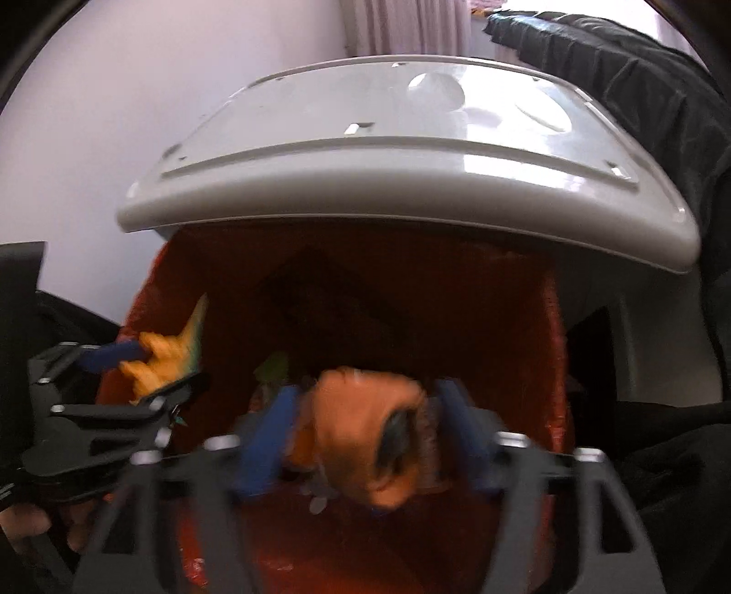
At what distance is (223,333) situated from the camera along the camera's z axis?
1.097 feet

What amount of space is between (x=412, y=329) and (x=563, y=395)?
19.3 cm

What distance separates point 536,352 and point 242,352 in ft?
1.21

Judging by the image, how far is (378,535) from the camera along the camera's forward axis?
27.3 cm

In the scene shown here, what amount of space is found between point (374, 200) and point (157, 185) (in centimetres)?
26.1

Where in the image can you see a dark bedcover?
(640, 92)

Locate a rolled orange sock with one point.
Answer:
(366, 430)

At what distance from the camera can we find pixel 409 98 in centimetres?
22.7

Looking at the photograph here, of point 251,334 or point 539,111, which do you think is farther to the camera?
point 251,334

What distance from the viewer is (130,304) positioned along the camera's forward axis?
0.48 metres

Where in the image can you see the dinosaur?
(169,361)

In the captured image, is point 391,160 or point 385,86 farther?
point 385,86

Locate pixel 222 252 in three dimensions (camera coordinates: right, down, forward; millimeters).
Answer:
(-150, -67, 257)

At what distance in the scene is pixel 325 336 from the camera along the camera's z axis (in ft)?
1.25

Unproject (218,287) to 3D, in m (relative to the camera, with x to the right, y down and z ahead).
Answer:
(-0.182, -0.036, 0.306)

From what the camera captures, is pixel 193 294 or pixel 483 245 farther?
pixel 193 294

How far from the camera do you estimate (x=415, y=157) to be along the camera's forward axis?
15.5 centimetres

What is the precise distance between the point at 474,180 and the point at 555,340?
10.7cm

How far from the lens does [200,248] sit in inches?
10.17

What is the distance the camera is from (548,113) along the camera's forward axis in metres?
0.20
